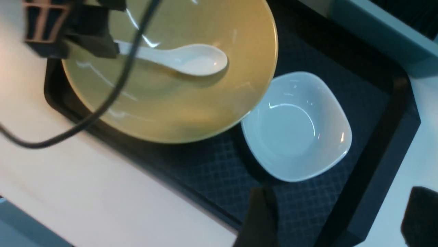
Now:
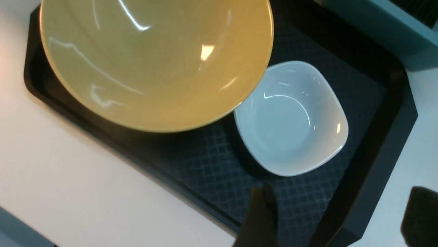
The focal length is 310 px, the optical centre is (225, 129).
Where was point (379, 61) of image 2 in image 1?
[382, 69]
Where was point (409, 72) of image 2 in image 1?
[412, 80]
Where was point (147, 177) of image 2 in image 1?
[160, 183]
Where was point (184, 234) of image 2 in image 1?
[194, 237]
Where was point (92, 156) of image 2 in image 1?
[109, 163]
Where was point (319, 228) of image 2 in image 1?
[324, 232]
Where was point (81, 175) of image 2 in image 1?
[99, 181]
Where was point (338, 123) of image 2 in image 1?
[342, 131]
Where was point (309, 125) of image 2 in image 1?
[313, 133]
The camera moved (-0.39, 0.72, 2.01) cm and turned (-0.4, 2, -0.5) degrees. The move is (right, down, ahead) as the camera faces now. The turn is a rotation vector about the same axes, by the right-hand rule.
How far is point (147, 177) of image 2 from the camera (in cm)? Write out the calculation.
In image 1: (160, 183)
Lens distortion: small
Without the rotation = (160, 183) rotated by (0.4, -2, 0.5) degrees = (148, 181)
Shift in y = 181 - 177 = 4 px, too small to triangulate
Estimated depth: about 35.3 cm
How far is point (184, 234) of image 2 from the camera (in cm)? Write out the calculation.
In image 1: (194, 237)
Lens distortion: small
Without the rotation = (194, 237) rotated by (0.4, -2, 0.5) degrees = (182, 235)
Shift in x = 182 - 184 = -2 px, too small to triangulate
Estimated depth: about 34.4 cm
